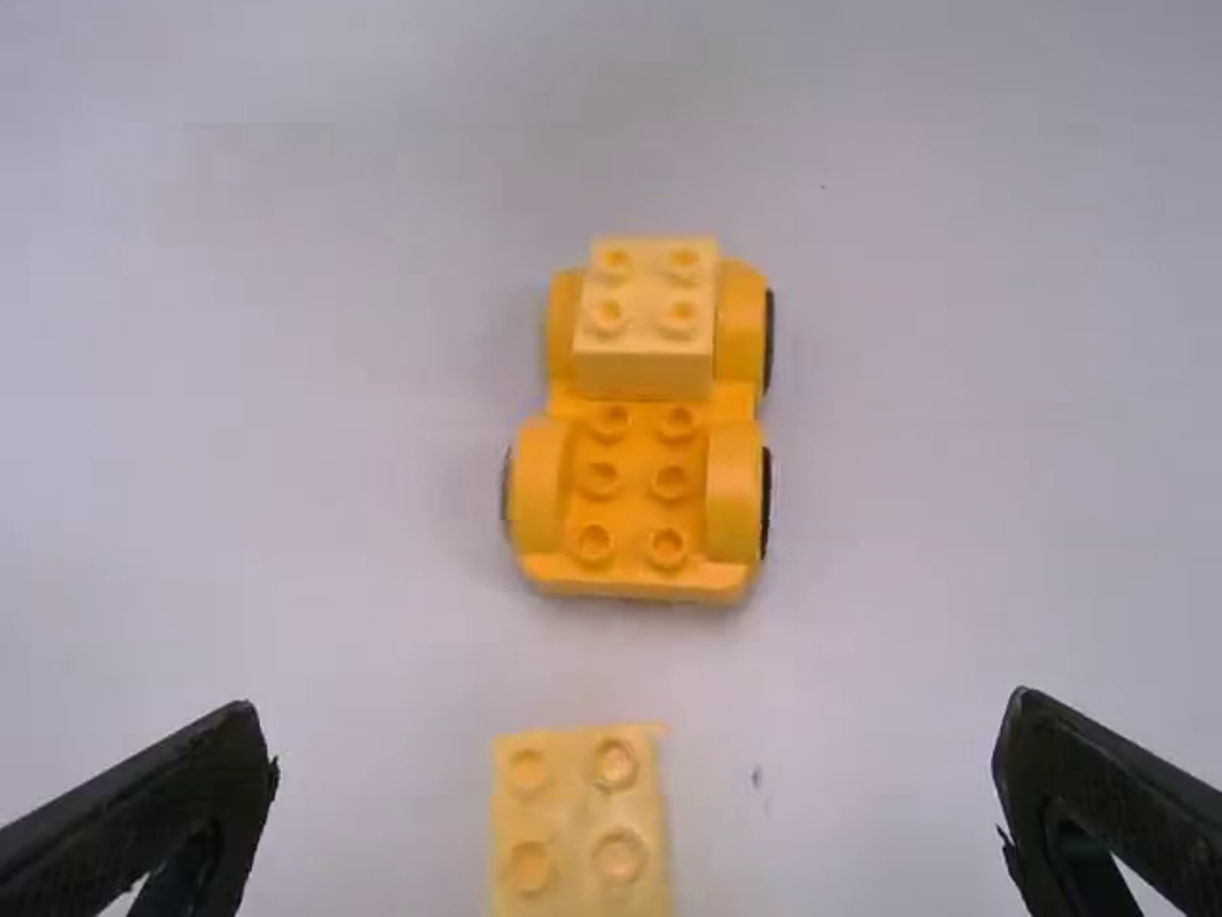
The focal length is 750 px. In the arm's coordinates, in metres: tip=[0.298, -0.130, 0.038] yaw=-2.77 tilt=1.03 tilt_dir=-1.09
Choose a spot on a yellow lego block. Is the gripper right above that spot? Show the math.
Yellow lego block: pixel (579, 810)
Going straight down, the gripper lands at: (697, 818)
Gap right in the picture ≈ -0.021 m
Gap up in the picture ≈ -0.001 m
Picture right, in the arm's axes = (cos(yaw), sin(yaw)) = (cos(-2.77), sin(-2.77)) = (-0.932, -0.363)
Picture up, in the arm's axes = (-sin(yaw), cos(yaw)) = (0.363, -0.932)
Move = gap right × picture right + gap up × picture up = -0.021 × (-0.932, -0.363) + (-0.001) × (0.363, -0.932) = (0.019, 0.009) m
Target = tip + move = (0.298, -0.130) + (0.019, 0.009) = (0.317, -0.121) m
Distance to move = √(0.019² + 0.009²) = 0.021 m
Lined up (within 0.02 m)? 0.021 ≥ 0.02, so no
